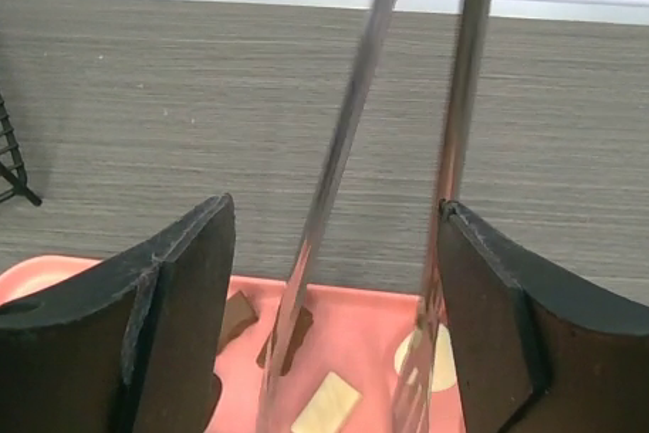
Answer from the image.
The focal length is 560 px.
Q1. you're the gripper. is the pink tray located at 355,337 less than 10 centimetres from your fingertips? True or false?
A1. false

Q2. How far are you from the dark chocolate located at 304,320? Measure from the fingertips. Use centimetres.
A2. 15.5 centimetres

